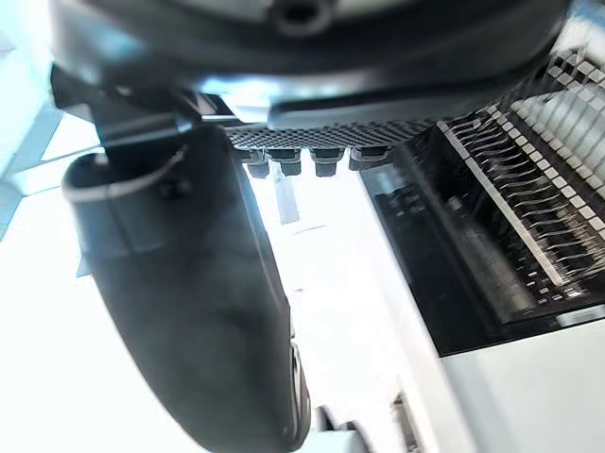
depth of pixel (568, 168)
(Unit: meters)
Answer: Around 0.487 m
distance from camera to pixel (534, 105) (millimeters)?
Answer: Around 579 mm
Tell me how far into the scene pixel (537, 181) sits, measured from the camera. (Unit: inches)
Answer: Around 19.3 in
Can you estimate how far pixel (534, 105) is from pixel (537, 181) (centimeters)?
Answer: Around 20.5 cm
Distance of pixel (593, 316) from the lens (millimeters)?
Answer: Around 362 mm
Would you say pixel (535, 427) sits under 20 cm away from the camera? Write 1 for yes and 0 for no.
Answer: 0
